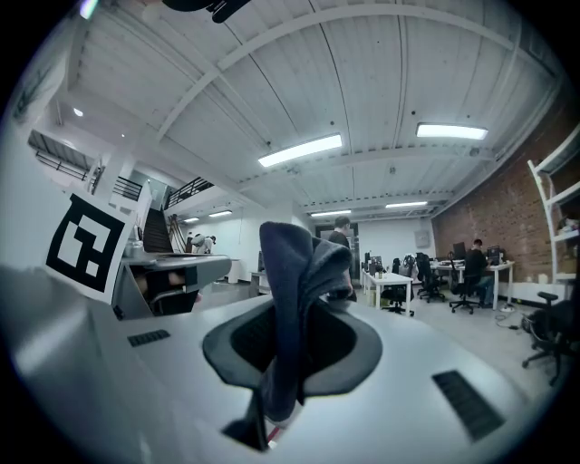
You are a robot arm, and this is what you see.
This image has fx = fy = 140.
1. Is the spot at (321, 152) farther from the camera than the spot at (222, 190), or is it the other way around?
the spot at (222, 190)
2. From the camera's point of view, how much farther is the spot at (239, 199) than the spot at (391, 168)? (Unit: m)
about 1.78 metres
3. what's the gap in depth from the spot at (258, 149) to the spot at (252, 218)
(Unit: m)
about 2.20 metres
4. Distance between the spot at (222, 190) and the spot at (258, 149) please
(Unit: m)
about 1.84 metres
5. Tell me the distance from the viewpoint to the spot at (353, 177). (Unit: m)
about 2.78 metres
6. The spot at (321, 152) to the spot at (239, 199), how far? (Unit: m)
about 2.93 metres
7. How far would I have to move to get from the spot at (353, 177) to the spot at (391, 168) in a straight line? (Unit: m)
about 0.81 metres
